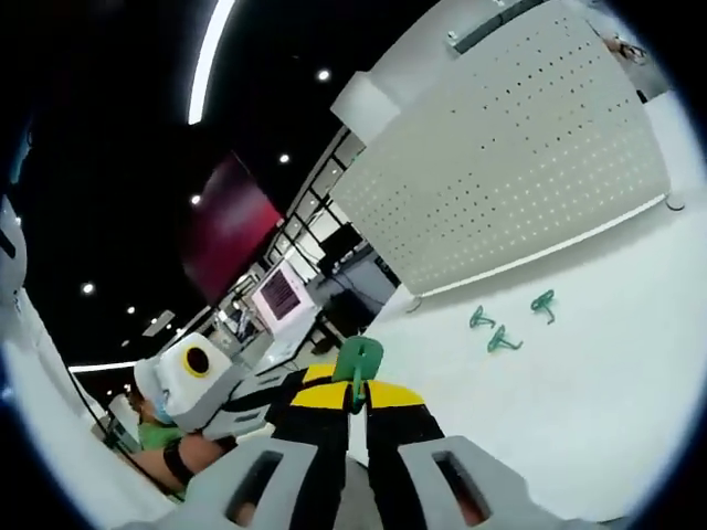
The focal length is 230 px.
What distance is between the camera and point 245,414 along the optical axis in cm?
12.9

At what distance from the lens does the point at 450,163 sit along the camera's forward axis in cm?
36.2

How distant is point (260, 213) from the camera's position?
2.267 ft

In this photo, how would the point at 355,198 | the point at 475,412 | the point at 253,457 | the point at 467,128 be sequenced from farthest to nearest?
the point at 355,198, the point at 467,128, the point at 475,412, the point at 253,457

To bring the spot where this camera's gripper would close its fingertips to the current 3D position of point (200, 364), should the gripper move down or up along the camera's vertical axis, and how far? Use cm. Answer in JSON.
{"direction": "down", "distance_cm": 1.8}

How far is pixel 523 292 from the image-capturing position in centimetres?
32.3

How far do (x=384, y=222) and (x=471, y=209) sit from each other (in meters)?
0.208

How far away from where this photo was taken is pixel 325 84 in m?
2.386

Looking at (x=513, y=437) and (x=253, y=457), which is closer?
(x=253, y=457)

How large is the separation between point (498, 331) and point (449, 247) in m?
0.237

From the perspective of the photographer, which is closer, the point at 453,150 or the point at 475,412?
the point at 475,412

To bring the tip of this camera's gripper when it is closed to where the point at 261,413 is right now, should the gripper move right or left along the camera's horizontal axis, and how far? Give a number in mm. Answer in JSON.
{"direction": "left", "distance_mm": 74}

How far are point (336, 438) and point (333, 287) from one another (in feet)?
9.467

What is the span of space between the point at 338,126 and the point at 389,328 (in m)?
3.917

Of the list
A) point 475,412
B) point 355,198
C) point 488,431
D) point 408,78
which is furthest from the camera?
point 408,78

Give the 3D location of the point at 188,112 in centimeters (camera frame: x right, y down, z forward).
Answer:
(-127.0, -121.3, 108.2)

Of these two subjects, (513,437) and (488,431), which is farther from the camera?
(488,431)

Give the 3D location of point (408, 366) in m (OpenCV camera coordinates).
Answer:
(0.096, 0.175, 0.407)

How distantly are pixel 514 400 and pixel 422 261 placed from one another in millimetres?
390

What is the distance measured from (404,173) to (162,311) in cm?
608.5

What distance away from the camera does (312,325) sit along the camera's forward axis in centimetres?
76.8

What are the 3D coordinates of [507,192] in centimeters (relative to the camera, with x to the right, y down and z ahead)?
(26.0, -14.0, 32.6)

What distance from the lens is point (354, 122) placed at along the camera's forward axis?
2.532 metres

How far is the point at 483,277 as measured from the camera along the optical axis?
459mm

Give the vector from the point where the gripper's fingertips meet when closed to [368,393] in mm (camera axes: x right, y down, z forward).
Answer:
(-6, -1, -33)

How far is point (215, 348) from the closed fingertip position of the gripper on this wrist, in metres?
0.146

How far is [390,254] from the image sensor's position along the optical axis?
1.938 ft
